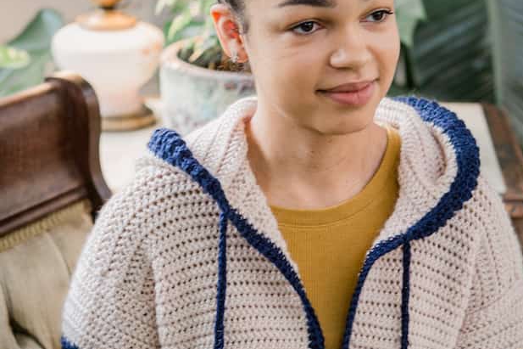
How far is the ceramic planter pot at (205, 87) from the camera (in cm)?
136.9
